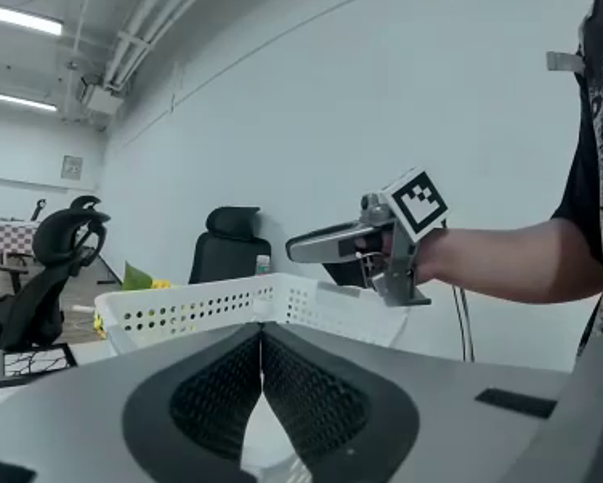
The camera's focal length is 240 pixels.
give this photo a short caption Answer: hand-held gripper over a white basket
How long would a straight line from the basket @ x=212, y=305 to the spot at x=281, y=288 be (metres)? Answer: 0.17
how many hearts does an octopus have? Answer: an octopus has three hearts.
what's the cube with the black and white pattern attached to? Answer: the gripper on the person's hand
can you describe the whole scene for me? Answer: it's an indoor room with pale walls, ceiling lights and some black office chairs. a person's arm comes in from the right with a metal gripper device that has a patterned cube on it, held by a white perforated basket. the dark textured fingers of another gripper fill the bottom of the view.
